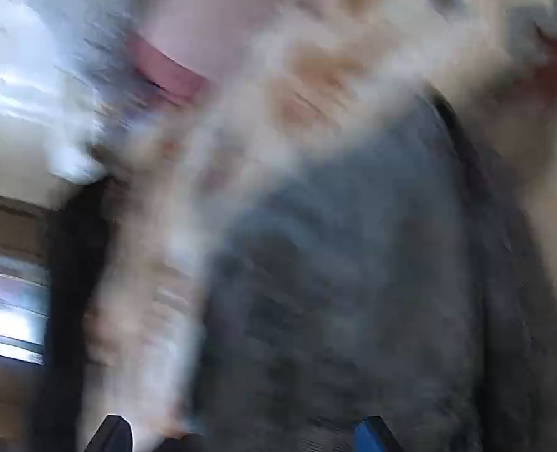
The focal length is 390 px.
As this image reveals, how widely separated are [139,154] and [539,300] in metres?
0.740

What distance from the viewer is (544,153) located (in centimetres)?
14.6

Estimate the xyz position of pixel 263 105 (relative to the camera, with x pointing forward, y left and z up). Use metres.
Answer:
(0.409, 0.014, 0.134)

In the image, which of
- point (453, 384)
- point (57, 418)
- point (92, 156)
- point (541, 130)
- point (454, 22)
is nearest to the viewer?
point (453, 384)

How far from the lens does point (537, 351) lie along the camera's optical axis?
0.116 metres

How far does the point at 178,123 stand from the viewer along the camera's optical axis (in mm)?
689

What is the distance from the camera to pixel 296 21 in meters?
0.425

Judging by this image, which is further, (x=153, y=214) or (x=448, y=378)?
(x=153, y=214)

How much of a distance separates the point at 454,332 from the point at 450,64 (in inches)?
6.77

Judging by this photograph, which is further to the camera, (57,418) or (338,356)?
(57,418)

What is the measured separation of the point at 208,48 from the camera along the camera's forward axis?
0.602 meters

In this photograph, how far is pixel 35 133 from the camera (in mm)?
1092

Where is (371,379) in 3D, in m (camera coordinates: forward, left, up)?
(0.145, -0.039, -0.061)

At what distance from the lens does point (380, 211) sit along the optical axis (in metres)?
0.171

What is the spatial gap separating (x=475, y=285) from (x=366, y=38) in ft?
0.805

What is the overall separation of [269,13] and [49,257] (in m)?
0.600

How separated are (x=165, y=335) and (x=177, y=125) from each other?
1.406 feet

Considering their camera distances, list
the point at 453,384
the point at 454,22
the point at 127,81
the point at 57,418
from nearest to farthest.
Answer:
the point at 453,384 < the point at 454,22 < the point at 57,418 < the point at 127,81

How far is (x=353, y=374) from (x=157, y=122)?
0.683m

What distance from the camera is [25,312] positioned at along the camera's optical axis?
1083 millimetres

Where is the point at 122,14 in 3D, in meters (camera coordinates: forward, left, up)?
(0.561, 0.251, 0.389)

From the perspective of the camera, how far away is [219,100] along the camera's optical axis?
544 mm

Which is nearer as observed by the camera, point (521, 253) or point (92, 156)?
point (521, 253)
